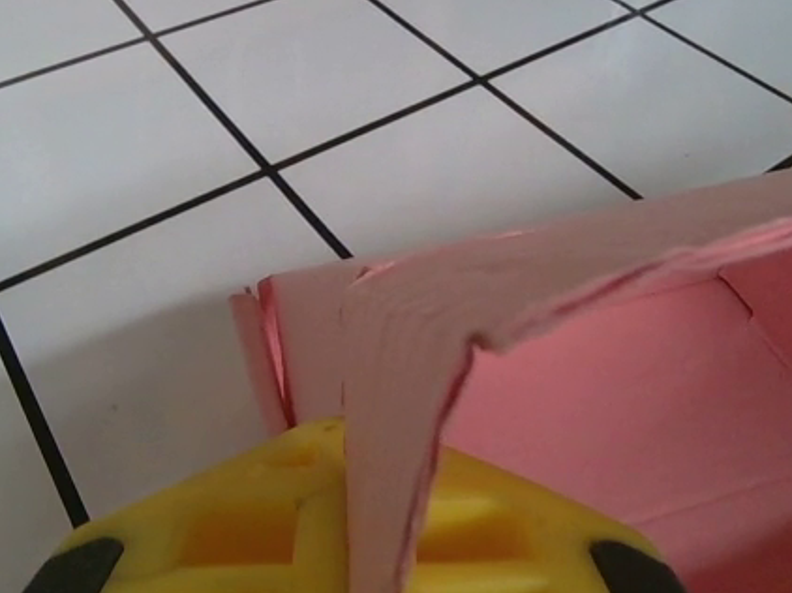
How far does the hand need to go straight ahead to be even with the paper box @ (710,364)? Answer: 96 millimeters
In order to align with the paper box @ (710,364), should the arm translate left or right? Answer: right
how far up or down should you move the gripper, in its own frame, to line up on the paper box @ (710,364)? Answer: 63 millimeters down
